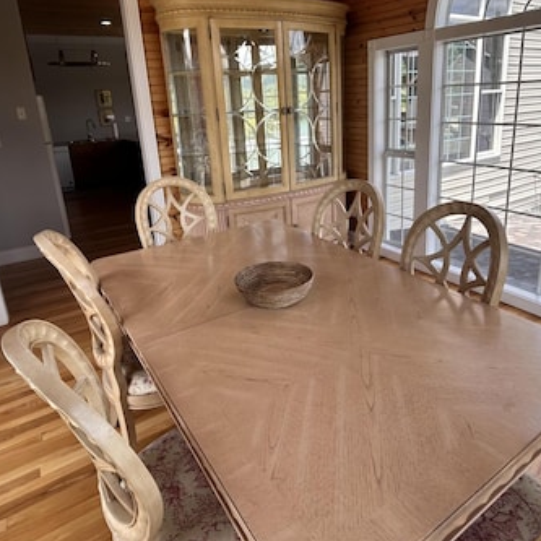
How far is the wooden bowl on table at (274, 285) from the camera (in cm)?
152.4
